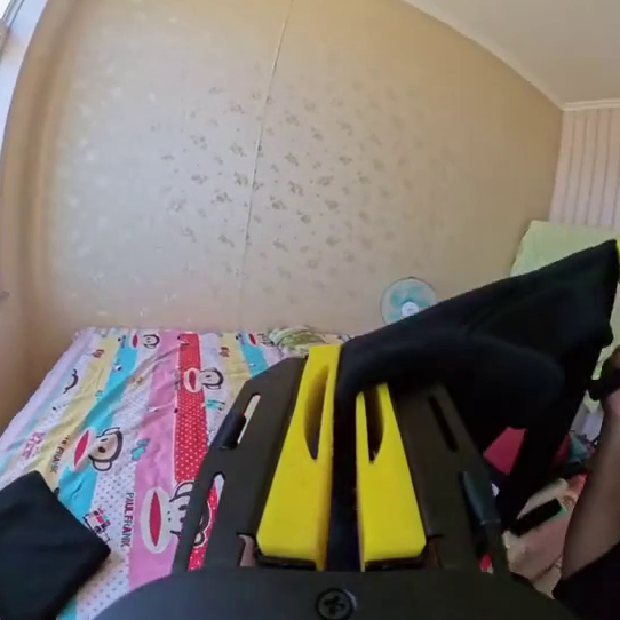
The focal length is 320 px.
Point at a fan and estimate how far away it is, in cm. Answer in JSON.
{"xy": [400, 299], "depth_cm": 205.2}
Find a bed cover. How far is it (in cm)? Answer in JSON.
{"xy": [122, 424], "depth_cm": 93.6}
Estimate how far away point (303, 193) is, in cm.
182.4
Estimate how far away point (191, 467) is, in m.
0.85
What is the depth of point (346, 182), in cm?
189.0
